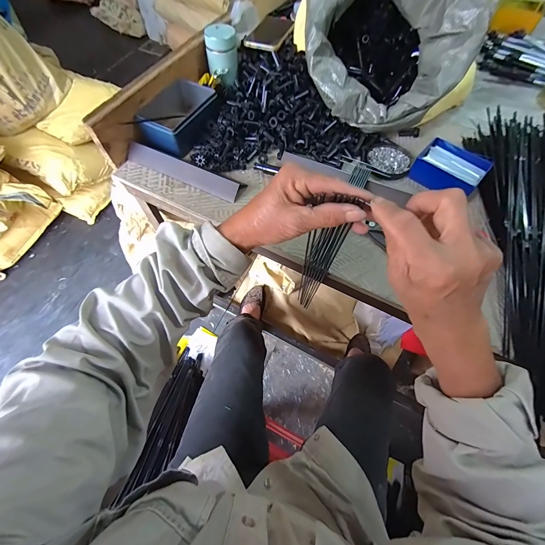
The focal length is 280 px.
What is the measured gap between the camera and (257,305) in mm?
1047

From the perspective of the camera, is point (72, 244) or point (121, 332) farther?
point (72, 244)

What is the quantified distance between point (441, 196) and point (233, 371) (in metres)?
0.484

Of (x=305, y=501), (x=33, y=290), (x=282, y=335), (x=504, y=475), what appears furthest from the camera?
(x=33, y=290)

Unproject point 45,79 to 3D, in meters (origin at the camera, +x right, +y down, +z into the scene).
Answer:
(-1.105, -0.935, 1.347)

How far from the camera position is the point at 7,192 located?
1.320 metres

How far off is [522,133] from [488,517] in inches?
23.63

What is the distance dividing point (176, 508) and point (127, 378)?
113 mm

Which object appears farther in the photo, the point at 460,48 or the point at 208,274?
the point at 460,48

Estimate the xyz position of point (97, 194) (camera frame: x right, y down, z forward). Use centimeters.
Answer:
(-92.9, -41.4, 148.0)

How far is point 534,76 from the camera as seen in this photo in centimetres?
68.2

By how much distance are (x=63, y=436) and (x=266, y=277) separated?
0.943 m

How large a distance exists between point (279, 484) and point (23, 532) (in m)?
0.328

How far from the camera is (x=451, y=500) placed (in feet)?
0.824

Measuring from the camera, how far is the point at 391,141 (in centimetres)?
58.2

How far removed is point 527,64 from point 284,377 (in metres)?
1.168

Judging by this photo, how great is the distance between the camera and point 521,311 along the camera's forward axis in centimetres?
40.0

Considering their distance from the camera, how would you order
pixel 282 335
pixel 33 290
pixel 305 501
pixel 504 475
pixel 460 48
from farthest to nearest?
pixel 33 290, pixel 282 335, pixel 460 48, pixel 305 501, pixel 504 475

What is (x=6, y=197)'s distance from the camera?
1.323m

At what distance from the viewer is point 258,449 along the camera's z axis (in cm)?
52.2

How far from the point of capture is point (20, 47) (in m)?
1.204

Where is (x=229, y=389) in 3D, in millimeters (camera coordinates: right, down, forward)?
(-83, 224, 543)

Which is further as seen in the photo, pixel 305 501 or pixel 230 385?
pixel 230 385
